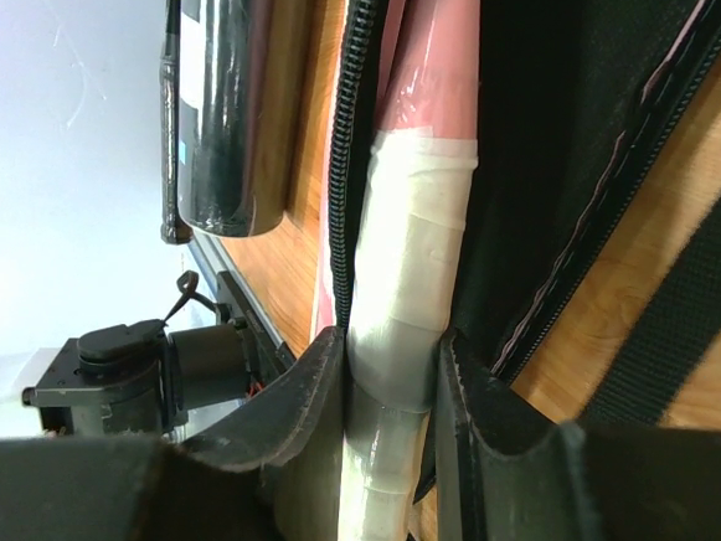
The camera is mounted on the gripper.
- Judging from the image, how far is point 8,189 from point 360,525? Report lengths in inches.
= 24
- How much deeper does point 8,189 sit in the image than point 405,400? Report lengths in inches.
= 18
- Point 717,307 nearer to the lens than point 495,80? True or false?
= true
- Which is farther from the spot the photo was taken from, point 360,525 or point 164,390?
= point 164,390
